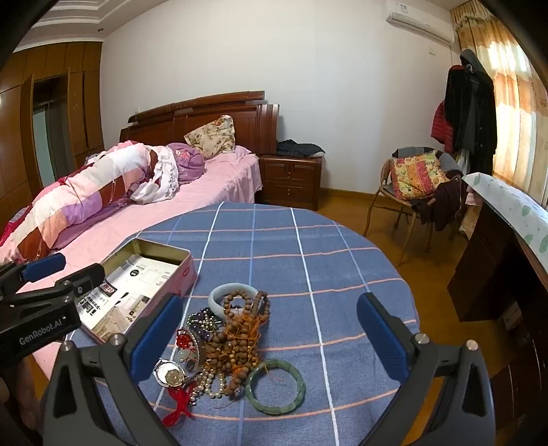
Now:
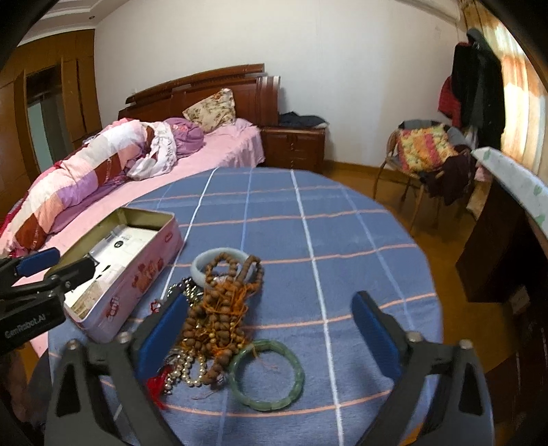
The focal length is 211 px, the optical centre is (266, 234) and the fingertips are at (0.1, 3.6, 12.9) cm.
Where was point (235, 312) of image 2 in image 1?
[251, 338]
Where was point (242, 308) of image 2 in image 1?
[256, 334]
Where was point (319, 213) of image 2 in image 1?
[316, 251]
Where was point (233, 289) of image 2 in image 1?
[249, 320]
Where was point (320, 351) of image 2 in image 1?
[317, 367]
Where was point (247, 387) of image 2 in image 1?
[260, 396]
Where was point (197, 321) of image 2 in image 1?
[219, 345]
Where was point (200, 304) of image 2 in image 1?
[222, 331]
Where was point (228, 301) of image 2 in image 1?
[246, 329]
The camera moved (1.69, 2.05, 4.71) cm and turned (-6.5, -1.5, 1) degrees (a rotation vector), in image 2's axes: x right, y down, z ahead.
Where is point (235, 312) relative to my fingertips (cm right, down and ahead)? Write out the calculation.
Match in image 1: (251, 338)
Lens distortion: small
With the camera's turn undone = (251, 338) rotated by (6.5, 1.5, -1) degrees = (259, 310)
Disparity in x = 259 - 235 = 24 px
Pixels from centre = 259 - 266 = -7 px
Depth = (focal length · move right - pixels from centre · move ahead) / disparity = (211 · 1.69 - (-7) · 4.71) / 24 = (356.59 - (-32.97)) / 24 = 389.56 / 24 = 16.2 cm
Right of the camera ≈ -2.6 cm
Down from the camera ≈ 6.3 cm
Offset = (right, down, depth) - fingertips = (-2.6, 6.3, 16.2) - (0.1, 3.6, 12.9) = (-2.7, 2.7, 3.3) cm
Between the fingers? no
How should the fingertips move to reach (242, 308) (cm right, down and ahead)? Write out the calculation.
Match in image 1: (256, 334)
Lens distortion: small
With the camera's turn undone = (256, 334) rotated by (6.5, 1.5, -1) degrees = (263, 306)
Disparity in x = 263 - 242 = 21 px
Pixels from centre = 263 - 266 = -3 px
Depth = (focal length · move right - pixels from centre · move ahead) / disparity = (211 · 1.69 - (-3) · 4.71) / 21 = (356.59 - (-14.13)) / 21 = 370.72 / 21 = 17.7 cm
Right of the camera ≈ -2.2 cm
Down from the camera ≈ 6.5 cm
Offset = (right, down, depth) - fingertips = (-2.2, 6.5, 17.7) - (0.1, 3.6, 12.9) = (-2.3, 2.9, 4.8) cm
Between the fingers? no
